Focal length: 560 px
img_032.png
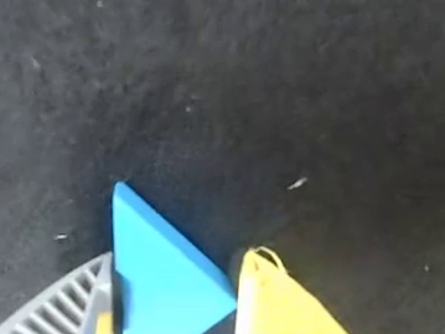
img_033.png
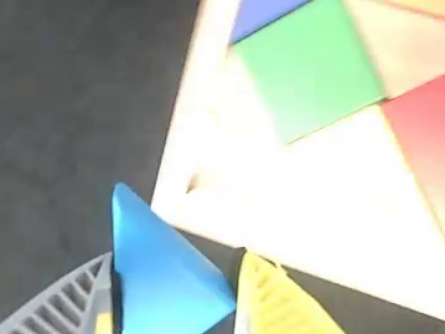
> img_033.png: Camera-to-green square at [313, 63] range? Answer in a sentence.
Seen from the camera, the green square at [313, 63] lies at a depth of 17.8cm.
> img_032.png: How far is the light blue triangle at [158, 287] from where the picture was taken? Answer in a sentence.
Looking through the camera, the light blue triangle at [158, 287] is about 10.4cm away.
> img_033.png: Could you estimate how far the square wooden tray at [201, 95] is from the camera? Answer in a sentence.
The distance between the camera and the square wooden tray at [201, 95] comes out to 18.9cm.
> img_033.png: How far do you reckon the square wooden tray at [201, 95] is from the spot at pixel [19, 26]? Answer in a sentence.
A string stretched from the square wooden tray at [201, 95] to the spot at pixel [19, 26] would measure 7.2cm.
